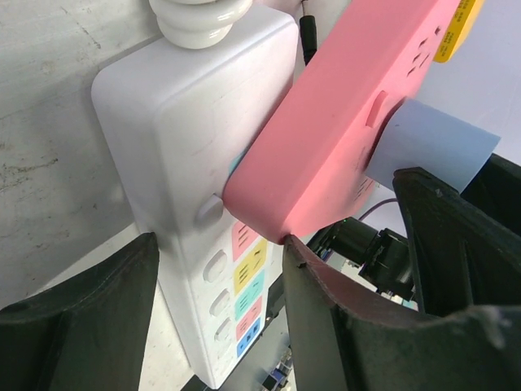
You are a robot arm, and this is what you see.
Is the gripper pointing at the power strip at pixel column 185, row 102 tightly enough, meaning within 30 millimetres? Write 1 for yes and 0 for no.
0

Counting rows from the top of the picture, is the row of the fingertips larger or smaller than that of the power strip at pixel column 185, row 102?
larger

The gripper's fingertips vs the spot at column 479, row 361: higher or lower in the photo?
higher

